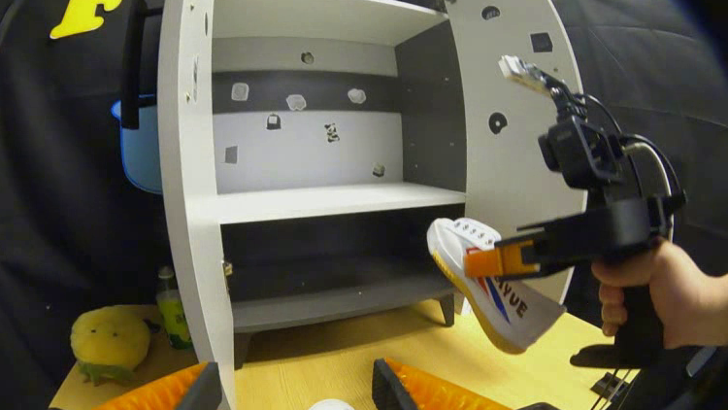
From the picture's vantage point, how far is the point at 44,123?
456mm

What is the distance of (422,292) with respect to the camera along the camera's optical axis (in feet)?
1.81

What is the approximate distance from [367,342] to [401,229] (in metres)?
0.35

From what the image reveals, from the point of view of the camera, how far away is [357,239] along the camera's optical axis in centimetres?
78.0

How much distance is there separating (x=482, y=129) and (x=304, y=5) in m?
0.44

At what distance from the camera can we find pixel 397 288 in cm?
56.9

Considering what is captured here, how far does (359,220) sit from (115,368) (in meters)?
0.66

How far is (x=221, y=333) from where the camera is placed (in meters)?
0.27

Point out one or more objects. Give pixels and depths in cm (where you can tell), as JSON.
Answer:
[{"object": "lifted shoe", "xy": [492, 285]}, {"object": "yellow plush toy", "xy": [109, 340], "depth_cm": 37.0}, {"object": "dark bottom shelf", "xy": [332, 302], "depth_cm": 50.7}, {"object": "green bottle", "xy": [173, 309], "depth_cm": 48.4}]

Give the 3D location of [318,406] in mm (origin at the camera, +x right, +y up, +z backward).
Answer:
(-46, -326, -355)

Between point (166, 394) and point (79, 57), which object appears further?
point (79, 57)

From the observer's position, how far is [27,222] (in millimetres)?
460

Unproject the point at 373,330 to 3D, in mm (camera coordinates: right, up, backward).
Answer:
(31, -299, -609)

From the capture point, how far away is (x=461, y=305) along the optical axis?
67.7cm

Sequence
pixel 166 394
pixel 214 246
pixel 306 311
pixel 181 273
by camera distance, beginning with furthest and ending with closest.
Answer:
pixel 306 311 → pixel 214 246 → pixel 181 273 → pixel 166 394

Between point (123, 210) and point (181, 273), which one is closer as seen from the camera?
point (181, 273)

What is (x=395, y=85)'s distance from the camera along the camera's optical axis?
2.612ft

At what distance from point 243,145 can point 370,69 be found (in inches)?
16.00
